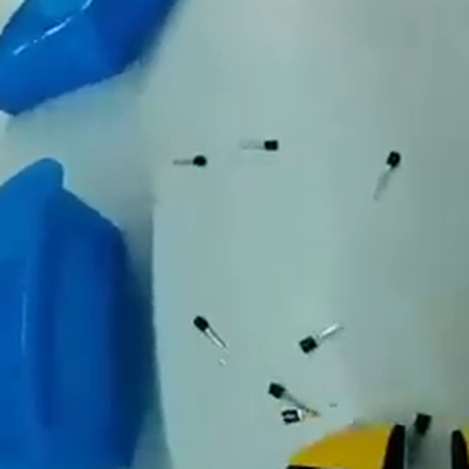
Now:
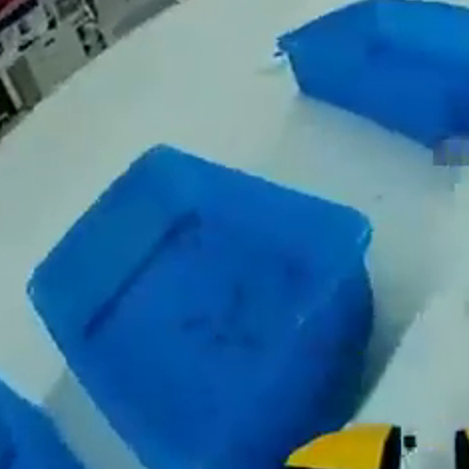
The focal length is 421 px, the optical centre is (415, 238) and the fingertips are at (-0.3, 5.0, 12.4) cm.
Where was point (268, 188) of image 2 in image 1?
out of view
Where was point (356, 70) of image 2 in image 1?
[36, 61]
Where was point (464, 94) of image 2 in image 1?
[128, 16]
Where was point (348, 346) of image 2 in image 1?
[111, 274]
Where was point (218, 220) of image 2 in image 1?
out of view
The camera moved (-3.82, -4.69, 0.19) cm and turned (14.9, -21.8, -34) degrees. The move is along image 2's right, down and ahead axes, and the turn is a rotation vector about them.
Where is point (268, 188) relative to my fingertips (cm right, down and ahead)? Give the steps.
Same point in image 1: out of view, so can't triangulate
Depth ≈ 18.2 cm
Right of the camera ≈ -6.7 cm
Down from the camera ≈ -2.3 cm
From the fingertips = (right, down, depth) - fingertips = (-6.7, -2.3, 18.2) - (-0.3, 5.0, 12.4) = (-6.4, -7.3, 5.8) cm
Would closing now pinch that exact spot? no
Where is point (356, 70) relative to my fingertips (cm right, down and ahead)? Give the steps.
Same point in image 1: (36, 61)
Lens distortion: too large to triangulate
Depth ≈ 26.9 cm
Right of the camera ≈ -4.1 cm
Down from the camera ≈ -11.5 cm
From the fingertips = (right, down, depth) - fingertips = (-4.1, -11.5, 26.9) - (-0.3, 5.0, 12.4) = (-3.8, -16.5, 14.5) cm
Would closing now pinch that exact spot? no
